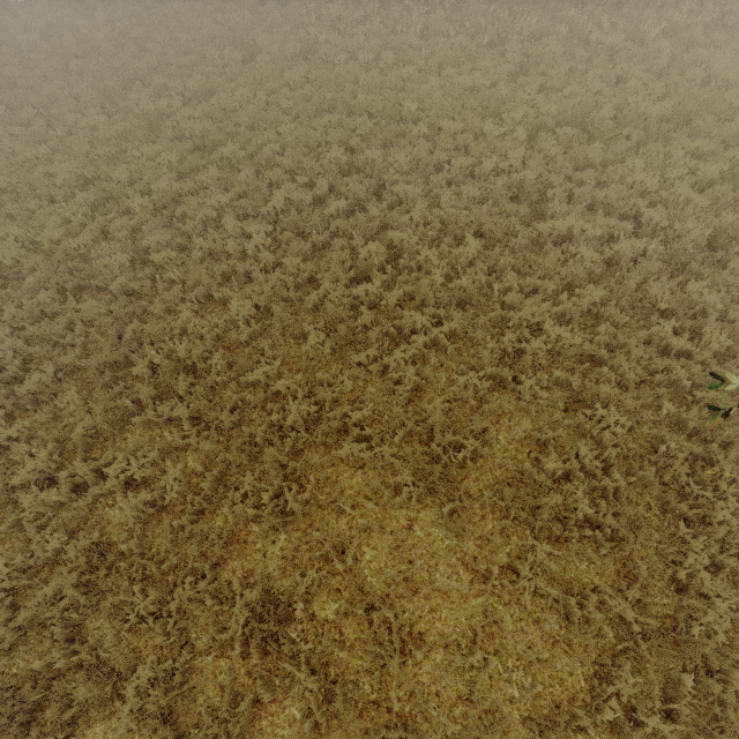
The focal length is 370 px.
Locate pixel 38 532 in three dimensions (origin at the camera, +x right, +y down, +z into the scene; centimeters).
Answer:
(-521, 258, 582)

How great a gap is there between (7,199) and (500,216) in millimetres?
14041

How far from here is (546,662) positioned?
4.54m

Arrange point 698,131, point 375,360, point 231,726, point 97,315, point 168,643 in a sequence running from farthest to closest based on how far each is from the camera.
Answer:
point 698,131 > point 97,315 > point 375,360 > point 168,643 > point 231,726

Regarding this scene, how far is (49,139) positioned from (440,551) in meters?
17.5

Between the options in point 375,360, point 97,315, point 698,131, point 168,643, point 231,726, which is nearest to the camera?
point 231,726

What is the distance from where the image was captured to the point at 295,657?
481cm

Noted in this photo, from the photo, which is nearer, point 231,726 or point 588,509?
point 231,726

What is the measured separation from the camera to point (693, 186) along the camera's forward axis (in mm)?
8641

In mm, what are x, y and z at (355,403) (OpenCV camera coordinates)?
(-259, 610, 6621)

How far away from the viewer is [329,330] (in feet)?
24.6

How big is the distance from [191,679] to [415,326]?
6.28m

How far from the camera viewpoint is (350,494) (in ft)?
19.1

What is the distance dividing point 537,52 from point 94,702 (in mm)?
18651

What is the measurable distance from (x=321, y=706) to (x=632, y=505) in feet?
15.5

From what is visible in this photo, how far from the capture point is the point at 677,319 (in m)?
6.55

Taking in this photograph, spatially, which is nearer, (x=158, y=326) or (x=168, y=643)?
(x=168, y=643)

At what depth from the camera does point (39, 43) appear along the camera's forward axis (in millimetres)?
17547

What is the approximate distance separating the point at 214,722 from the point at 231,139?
14021 millimetres

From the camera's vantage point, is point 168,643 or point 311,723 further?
point 168,643

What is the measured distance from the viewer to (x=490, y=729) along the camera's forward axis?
417 centimetres

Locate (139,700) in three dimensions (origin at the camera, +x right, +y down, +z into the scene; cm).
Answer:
(-295, 424, 474)

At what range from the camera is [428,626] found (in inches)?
191
